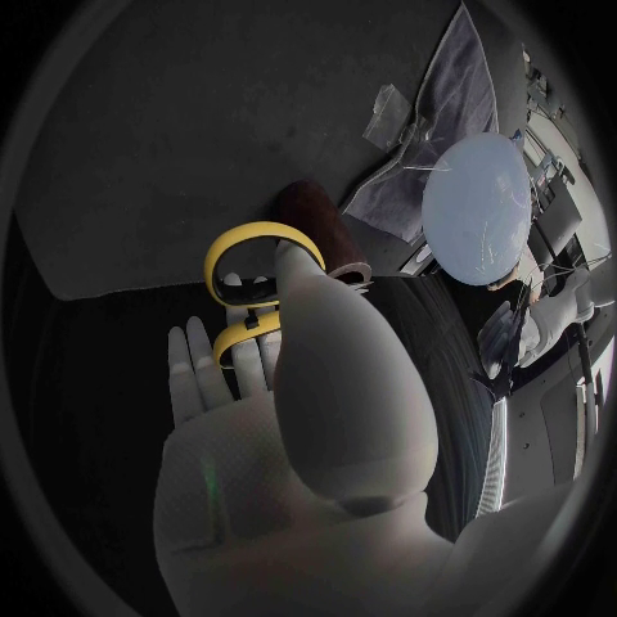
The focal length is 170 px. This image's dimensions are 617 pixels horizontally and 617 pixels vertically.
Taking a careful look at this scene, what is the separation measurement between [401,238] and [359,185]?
22.3 cm

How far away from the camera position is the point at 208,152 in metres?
0.121

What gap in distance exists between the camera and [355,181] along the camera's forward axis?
0.209m

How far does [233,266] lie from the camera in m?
0.244

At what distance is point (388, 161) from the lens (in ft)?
0.642

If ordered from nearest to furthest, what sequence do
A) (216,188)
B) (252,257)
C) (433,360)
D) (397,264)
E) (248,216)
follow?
(216,188)
(248,216)
(252,257)
(397,264)
(433,360)

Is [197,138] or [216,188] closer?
[197,138]

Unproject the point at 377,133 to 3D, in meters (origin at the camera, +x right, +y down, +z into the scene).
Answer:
(0.088, -0.169, 0.159)

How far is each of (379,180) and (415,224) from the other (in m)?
0.208

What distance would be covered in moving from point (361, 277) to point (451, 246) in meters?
0.152

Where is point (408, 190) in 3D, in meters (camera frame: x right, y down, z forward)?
(0.182, -0.164, 0.247)

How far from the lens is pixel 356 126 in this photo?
0.149 metres

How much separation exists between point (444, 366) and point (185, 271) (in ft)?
5.635

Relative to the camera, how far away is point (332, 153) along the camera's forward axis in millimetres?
169

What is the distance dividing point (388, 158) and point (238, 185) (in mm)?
202

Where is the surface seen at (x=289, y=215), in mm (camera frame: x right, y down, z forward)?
(-16, -77, 172)

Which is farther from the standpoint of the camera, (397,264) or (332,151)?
(397,264)

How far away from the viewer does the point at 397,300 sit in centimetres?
119.4

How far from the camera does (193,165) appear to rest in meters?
0.122

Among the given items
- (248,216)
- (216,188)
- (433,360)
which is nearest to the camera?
(216,188)

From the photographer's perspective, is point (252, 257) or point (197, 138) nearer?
point (197, 138)

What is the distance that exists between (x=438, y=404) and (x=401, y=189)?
1.212 meters

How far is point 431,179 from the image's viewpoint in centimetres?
19.7
